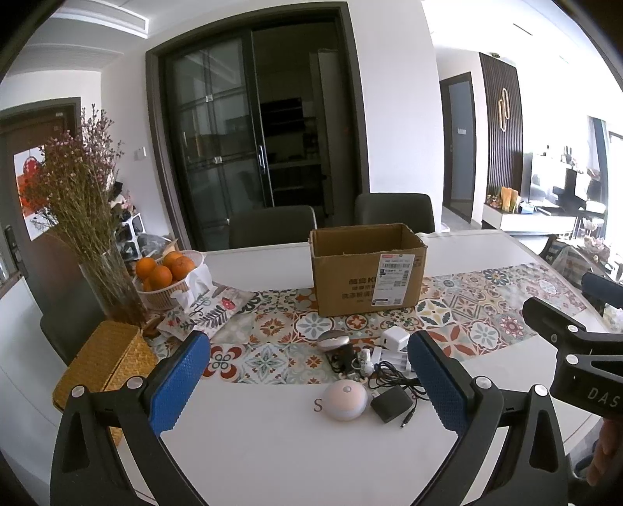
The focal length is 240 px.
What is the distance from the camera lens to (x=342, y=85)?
4.609 ft

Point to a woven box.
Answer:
(103,362)

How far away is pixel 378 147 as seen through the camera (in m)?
1.45

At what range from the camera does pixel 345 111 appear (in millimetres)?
1511

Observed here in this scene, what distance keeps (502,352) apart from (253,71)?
6.451 feet

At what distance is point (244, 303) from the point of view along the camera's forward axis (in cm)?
58.1

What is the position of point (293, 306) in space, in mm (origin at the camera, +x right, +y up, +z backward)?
(-38, -101, -576)

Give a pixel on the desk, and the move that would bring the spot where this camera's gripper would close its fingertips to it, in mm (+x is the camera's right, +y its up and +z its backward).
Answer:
(272,447), offset (-55, -239, -150)

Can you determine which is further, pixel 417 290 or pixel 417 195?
pixel 417 195

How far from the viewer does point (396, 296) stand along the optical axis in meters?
0.49

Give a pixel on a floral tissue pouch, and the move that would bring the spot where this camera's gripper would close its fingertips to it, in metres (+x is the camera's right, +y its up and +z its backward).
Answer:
(206,311), offset (-0.228, -0.069, -0.361)

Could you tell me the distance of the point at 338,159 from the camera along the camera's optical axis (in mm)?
1706

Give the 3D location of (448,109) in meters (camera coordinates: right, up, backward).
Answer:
(2.242, 2.504, -2.759)

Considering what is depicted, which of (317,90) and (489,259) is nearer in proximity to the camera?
(489,259)

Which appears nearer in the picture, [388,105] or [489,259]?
[489,259]

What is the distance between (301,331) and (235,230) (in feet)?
2.03

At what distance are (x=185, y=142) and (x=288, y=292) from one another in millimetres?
1628

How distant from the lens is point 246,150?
1.57 metres

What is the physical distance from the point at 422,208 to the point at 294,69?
1.52 m

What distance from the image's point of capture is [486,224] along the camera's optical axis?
2.35 meters
